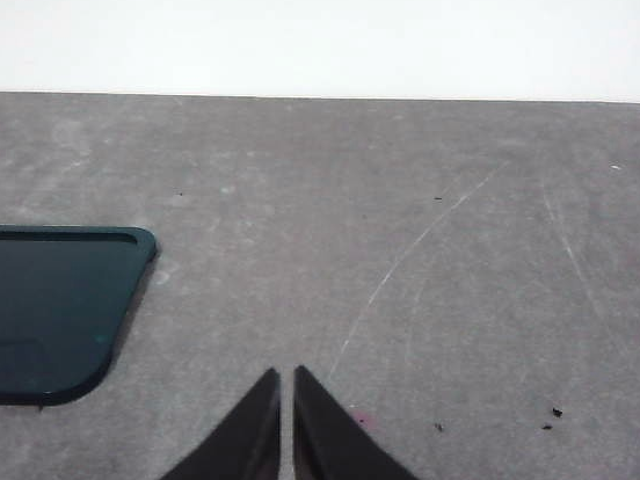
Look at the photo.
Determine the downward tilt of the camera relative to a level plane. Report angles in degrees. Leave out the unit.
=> 32
